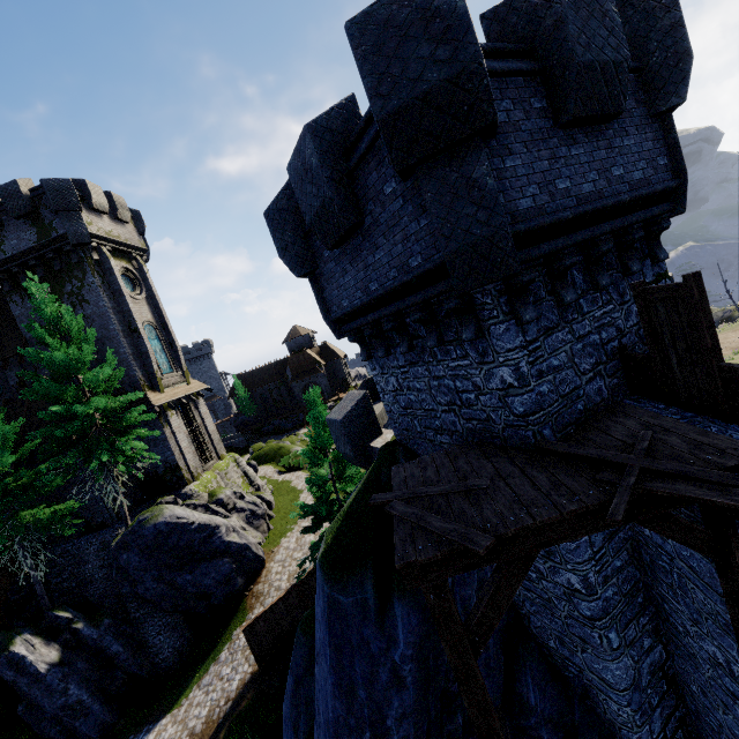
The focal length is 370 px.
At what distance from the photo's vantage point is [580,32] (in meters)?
5.09

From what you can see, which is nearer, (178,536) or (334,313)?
(334,313)

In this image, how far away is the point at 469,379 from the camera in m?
6.56

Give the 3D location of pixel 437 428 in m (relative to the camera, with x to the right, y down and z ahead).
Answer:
(1.48, 1.30, 8.08)

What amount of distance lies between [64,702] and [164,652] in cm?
424

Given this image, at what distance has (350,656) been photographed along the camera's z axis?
21.5ft

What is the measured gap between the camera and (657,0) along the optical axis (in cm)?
636

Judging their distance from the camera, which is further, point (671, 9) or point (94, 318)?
point (94, 318)

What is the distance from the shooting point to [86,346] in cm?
1712

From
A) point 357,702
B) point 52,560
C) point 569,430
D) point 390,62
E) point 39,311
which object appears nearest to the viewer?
point 390,62

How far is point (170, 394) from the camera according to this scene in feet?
82.9

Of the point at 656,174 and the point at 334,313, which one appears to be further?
the point at 334,313

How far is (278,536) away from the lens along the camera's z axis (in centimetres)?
2466

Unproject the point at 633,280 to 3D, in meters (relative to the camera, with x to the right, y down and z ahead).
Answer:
(5.01, -1.70, 7.01)

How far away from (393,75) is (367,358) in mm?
5907

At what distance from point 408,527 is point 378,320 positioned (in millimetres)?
4276

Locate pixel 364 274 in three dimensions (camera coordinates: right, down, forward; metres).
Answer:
(-0.10, -1.90, 7.37)

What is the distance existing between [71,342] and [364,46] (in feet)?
64.8

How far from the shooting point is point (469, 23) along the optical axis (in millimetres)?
4164

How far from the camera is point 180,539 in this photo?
63.2 feet

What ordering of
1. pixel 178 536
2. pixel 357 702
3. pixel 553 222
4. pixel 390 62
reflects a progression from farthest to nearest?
pixel 178 536 > pixel 357 702 > pixel 553 222 > pixel 390 62

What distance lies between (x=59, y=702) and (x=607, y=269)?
89.5 feet

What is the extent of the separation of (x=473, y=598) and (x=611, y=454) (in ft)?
12.8
